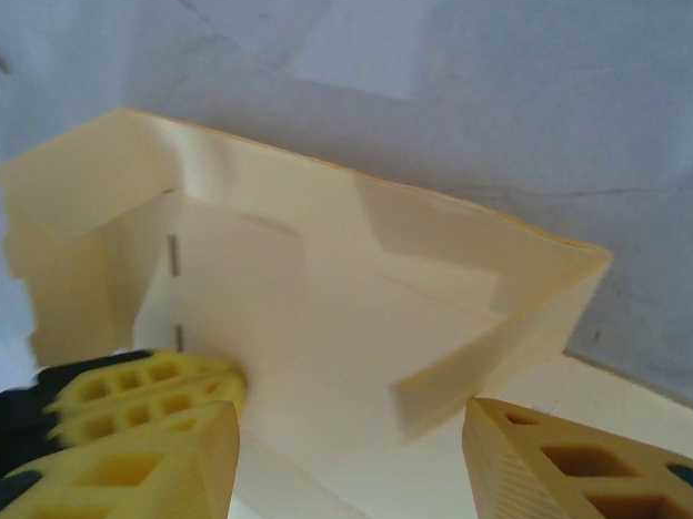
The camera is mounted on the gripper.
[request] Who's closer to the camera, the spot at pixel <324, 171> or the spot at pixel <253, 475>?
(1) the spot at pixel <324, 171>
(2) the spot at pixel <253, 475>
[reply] (1)
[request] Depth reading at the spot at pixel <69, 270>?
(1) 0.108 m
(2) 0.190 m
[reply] (2)
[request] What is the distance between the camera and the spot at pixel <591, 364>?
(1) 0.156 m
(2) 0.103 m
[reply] (2)
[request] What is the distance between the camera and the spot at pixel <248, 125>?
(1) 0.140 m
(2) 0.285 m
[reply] (1)
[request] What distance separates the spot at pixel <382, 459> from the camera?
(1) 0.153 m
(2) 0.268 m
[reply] (1)
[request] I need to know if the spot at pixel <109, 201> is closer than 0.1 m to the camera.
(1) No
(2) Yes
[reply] (1)
